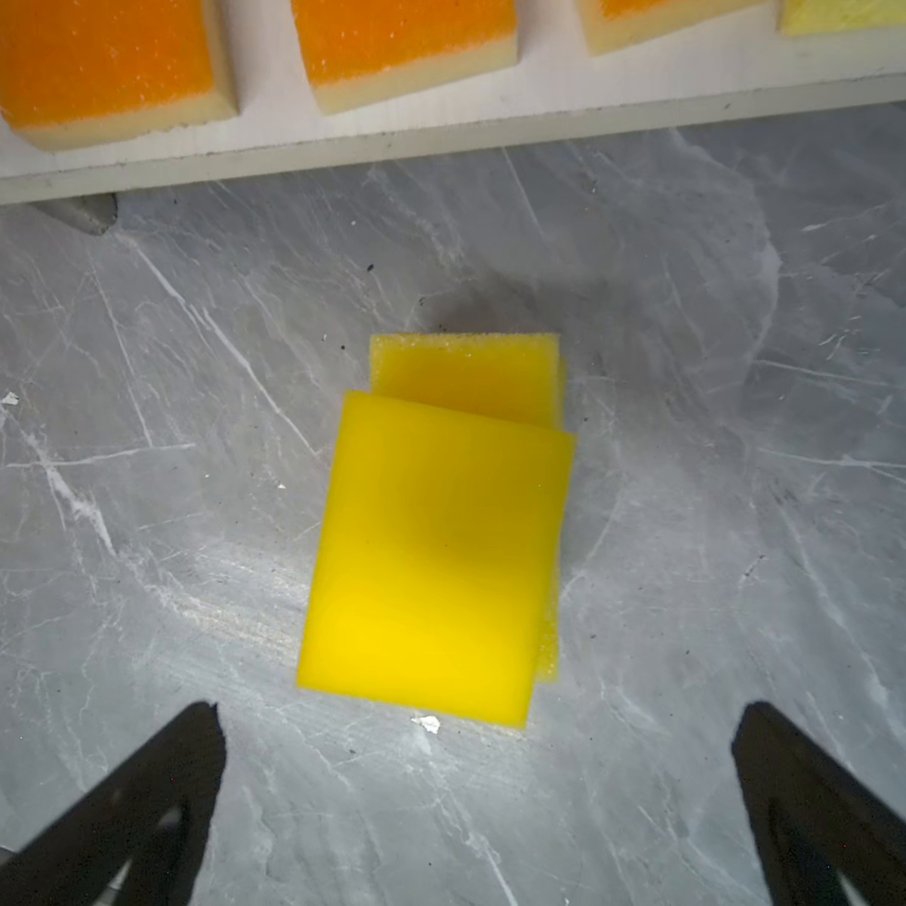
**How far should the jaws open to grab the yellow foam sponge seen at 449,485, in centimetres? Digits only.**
7.3

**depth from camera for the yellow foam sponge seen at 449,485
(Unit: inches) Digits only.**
6.2

